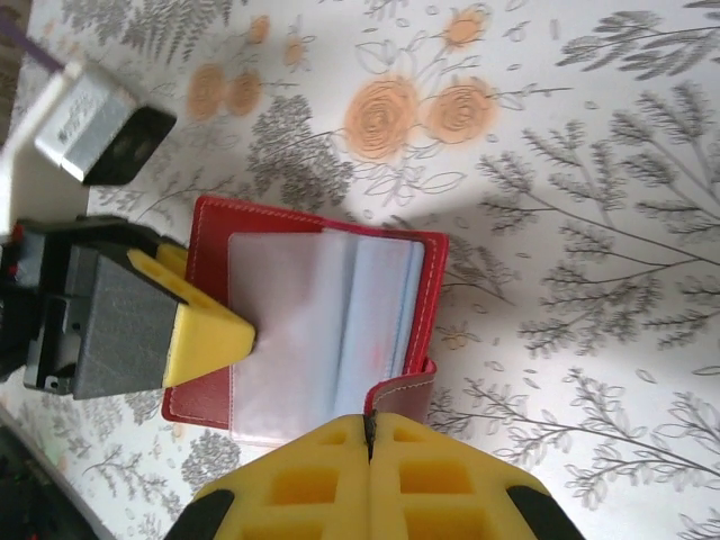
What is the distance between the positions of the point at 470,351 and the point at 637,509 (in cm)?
7.5

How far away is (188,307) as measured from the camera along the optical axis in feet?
0.552

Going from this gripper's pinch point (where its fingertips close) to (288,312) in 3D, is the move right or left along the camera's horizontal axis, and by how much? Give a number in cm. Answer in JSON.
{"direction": "left", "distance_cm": 3.5}

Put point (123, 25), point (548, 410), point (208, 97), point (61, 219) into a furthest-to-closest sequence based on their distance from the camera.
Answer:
point (123, 25), point (208, 97), point (61, 219), point (548, 410)

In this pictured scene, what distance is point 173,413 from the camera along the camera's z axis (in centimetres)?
20.9

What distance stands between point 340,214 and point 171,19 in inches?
9.04

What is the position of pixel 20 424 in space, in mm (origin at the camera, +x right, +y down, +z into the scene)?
(-329, 149, 417)

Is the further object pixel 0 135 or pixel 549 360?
pixel 0 135

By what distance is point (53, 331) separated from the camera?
172mm

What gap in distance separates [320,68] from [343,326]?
0.142 metres

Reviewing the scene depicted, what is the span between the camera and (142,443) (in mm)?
304

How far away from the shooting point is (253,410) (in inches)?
8.12

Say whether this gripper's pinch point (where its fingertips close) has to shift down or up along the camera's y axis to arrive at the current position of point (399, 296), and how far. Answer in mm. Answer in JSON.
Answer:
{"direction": "up", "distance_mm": 24}

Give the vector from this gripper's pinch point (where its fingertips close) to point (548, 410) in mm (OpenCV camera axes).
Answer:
(68, 17, 69)

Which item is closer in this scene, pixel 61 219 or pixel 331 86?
pixel 61 219

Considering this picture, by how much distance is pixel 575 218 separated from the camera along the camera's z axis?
162 mm

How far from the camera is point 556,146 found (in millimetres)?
168

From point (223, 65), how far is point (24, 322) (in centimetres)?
20.0

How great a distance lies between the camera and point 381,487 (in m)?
0.062

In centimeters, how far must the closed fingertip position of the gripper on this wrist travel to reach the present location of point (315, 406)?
11.7

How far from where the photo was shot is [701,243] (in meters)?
0.141

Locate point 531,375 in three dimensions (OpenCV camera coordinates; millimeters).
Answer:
(64, 40, 167)

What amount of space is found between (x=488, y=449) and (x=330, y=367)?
7.5 cm

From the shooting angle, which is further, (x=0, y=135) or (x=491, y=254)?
(x=0, y=135)

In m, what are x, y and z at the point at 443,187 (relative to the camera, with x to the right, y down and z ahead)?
(0.035, -0.036, 0.193)

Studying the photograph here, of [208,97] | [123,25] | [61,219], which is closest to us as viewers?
[61,219]
